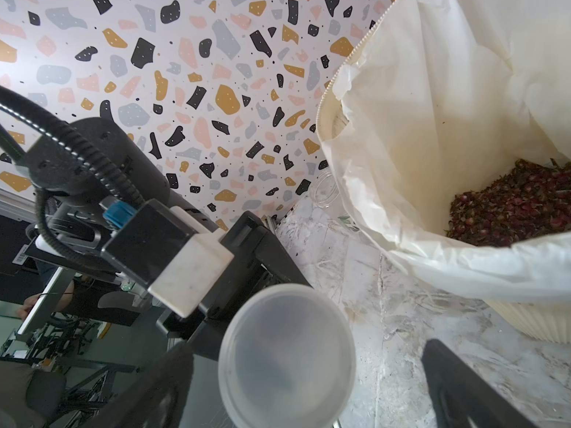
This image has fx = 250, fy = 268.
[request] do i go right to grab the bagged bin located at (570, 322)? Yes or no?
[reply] Yes.
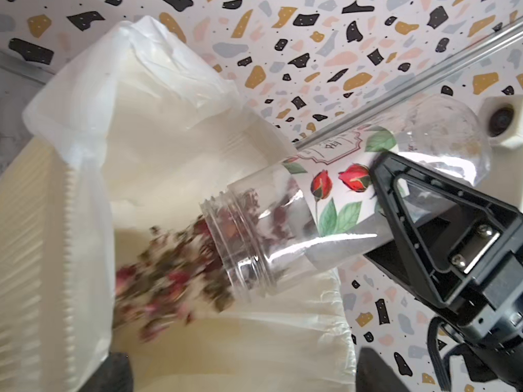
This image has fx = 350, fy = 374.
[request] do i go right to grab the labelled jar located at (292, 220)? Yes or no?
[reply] Yes.
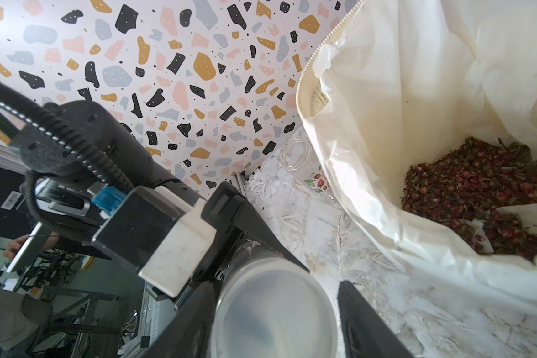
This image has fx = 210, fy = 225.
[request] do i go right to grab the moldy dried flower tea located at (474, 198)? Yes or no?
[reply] Yes.
